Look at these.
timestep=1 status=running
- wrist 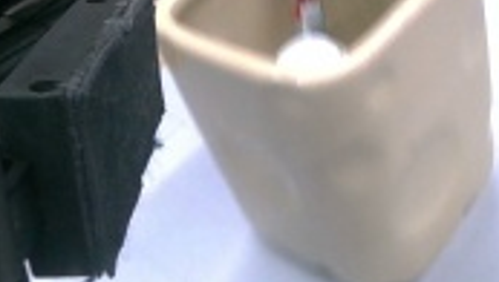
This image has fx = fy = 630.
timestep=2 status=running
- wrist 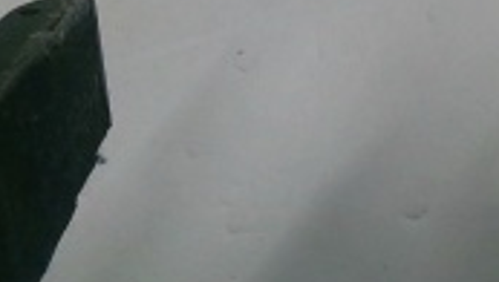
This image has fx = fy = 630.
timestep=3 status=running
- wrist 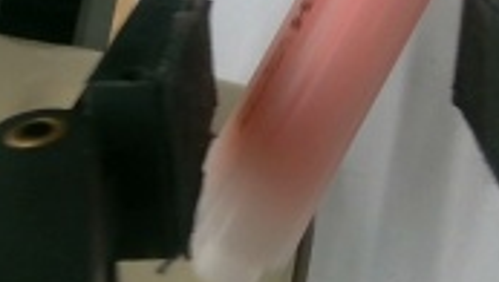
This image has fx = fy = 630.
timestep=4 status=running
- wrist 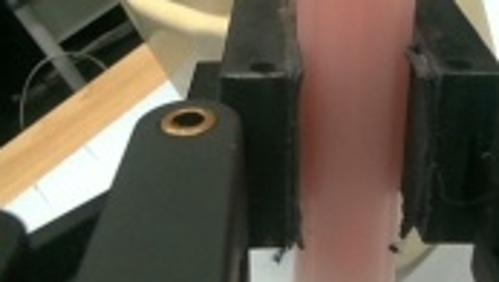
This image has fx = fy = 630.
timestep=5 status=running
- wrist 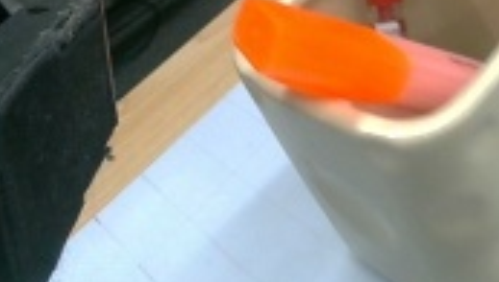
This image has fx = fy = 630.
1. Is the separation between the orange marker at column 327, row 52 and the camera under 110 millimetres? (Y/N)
N
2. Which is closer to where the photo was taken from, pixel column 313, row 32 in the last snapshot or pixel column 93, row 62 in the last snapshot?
Pixel column 93, row 62 in the last snapshot is nearer the lens.
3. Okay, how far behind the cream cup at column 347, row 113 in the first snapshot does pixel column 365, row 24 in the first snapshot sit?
I'd say 77 millimetres.
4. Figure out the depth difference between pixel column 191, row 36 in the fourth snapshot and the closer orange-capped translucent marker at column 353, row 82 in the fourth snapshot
by 61 millimetres
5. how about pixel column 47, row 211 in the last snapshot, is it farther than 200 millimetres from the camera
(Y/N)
N
